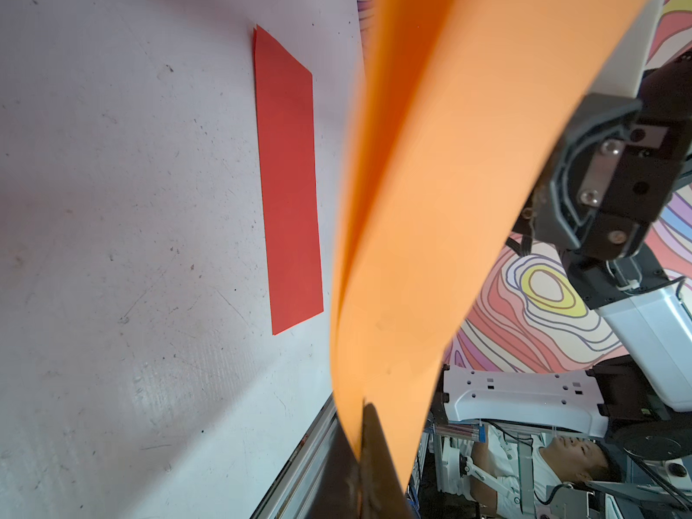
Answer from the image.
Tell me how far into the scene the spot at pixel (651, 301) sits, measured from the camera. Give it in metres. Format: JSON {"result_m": 0.24}
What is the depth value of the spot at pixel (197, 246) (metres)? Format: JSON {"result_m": 0.23}
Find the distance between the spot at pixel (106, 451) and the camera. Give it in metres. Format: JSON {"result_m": 0.17}
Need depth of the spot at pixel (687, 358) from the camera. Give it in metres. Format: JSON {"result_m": 0.27}
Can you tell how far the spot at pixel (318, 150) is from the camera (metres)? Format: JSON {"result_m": 0.42}
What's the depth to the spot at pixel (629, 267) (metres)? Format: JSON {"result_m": 0.22}
